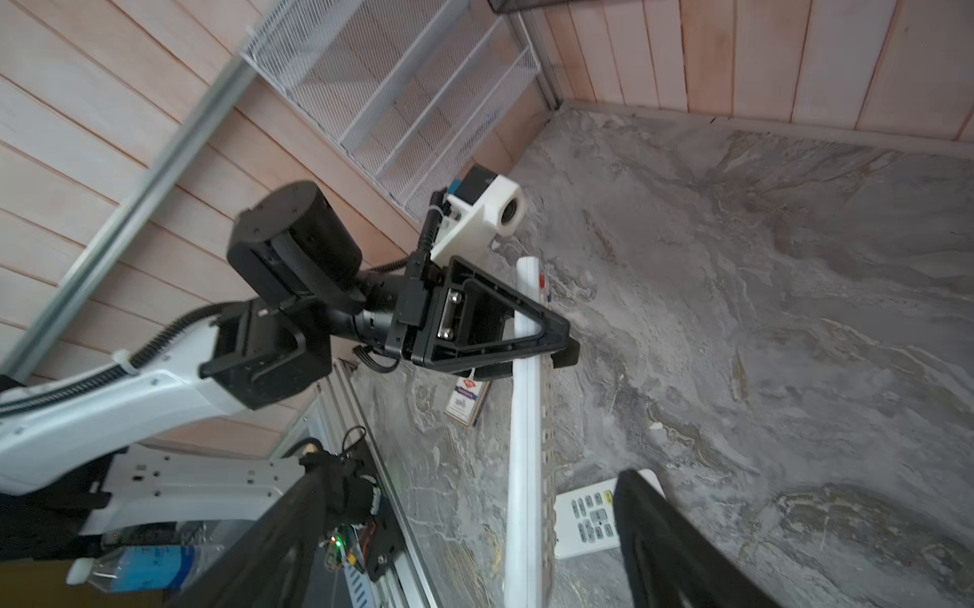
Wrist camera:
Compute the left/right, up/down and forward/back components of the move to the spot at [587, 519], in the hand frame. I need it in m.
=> right by 0.133 metres / down by 0.270 metres / forward by 0.160 metres
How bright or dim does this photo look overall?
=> Fairly dim
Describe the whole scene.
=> A white and black robot arm reaches over a grey marbled surface, with its black gripper around a long white object. A white item with grey markings and a small packet lie on the surface, and part of another robot arm and a plastic bottle can be seen at the lower left. Pale wooden panelling and a white wire rack are in the background.
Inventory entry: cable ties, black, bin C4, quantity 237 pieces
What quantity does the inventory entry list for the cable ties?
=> 237 pieces
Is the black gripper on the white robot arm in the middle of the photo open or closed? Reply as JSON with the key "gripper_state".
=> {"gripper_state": "closed"}
